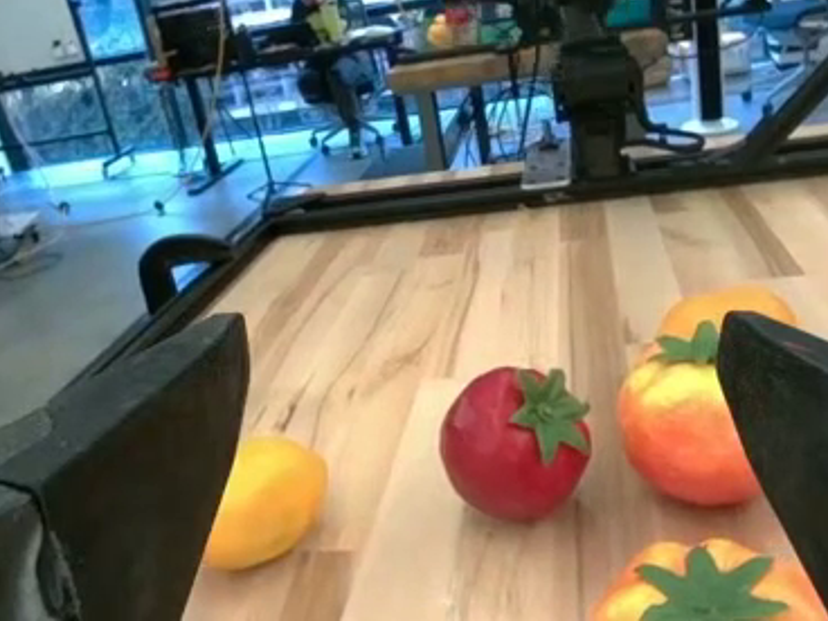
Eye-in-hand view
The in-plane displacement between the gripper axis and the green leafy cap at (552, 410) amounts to 50 mm right and 133 mm down.
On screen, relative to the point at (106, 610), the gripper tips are higher.
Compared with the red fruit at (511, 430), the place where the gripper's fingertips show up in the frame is higher.
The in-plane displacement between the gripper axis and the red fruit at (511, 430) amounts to 30 mm right and 135 mm down.
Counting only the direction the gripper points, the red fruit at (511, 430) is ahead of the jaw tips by 167 mm.
